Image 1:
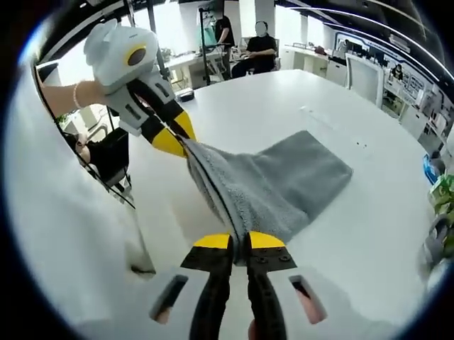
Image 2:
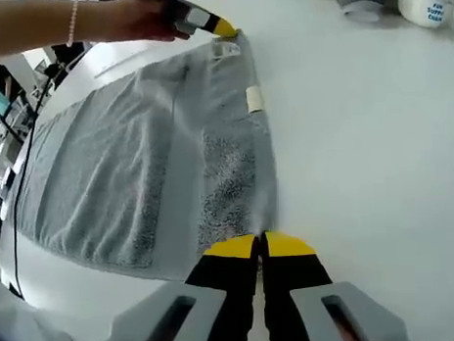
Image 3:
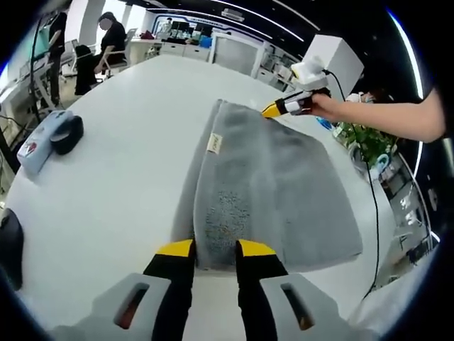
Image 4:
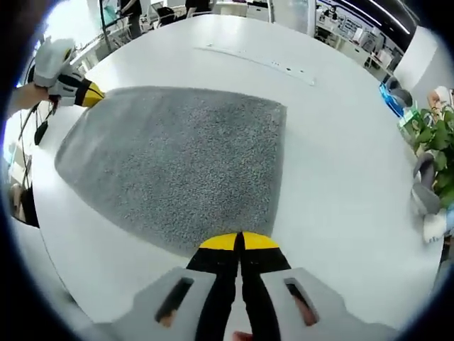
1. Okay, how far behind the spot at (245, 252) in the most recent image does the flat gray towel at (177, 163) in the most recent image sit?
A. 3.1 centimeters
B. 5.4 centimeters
B
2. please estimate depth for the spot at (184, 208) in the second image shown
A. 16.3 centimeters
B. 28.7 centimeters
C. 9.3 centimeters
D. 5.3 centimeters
A
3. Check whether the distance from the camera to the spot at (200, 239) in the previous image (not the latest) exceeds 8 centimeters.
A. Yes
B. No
A
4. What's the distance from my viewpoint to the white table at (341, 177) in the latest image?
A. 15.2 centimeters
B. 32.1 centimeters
A
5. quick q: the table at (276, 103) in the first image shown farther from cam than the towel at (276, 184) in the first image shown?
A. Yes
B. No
A
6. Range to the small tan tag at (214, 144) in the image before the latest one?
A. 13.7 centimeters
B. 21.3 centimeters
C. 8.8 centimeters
B
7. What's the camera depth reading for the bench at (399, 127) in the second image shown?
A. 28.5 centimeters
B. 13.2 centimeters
B
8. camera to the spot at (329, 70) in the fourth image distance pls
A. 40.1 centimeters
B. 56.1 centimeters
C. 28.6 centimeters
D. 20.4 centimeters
C
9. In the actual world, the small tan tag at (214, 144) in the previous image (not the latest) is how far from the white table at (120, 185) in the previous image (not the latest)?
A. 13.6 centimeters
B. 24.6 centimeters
A
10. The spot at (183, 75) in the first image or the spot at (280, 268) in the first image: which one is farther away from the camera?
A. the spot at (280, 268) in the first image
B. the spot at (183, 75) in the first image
B
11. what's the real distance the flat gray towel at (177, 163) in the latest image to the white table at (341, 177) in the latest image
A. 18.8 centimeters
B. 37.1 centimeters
A
